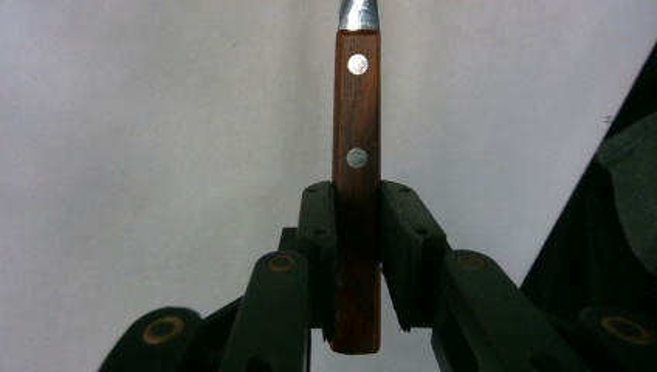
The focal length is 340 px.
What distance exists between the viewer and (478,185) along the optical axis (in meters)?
0.133

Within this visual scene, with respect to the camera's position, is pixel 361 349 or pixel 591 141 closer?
pixel 361 349

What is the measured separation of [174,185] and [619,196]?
0.231 m

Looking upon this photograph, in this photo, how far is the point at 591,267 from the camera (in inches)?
7.59

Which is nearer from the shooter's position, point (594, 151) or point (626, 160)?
point (594, 151)

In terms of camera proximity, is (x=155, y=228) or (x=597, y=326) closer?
(x=597, y=326)

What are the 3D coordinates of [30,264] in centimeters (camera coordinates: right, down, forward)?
(-10.8, 2.8, 12.0)

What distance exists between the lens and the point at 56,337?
12.2 centimetres

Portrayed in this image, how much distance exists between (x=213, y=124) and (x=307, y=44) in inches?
1.83

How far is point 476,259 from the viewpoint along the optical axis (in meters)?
0.068

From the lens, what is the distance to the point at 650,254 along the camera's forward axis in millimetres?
191

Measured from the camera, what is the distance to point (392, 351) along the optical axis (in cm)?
13.2

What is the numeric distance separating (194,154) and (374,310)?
8.4cm

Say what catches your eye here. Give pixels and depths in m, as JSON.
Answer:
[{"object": "wooden handle", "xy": [357, 155], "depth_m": 0.087}]

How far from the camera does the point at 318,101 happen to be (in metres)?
0.127

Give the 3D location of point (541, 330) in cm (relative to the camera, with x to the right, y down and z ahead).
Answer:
(3.2, 2.2, 5.0)

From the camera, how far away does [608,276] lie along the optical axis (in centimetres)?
19.2

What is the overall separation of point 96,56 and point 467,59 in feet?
0.453
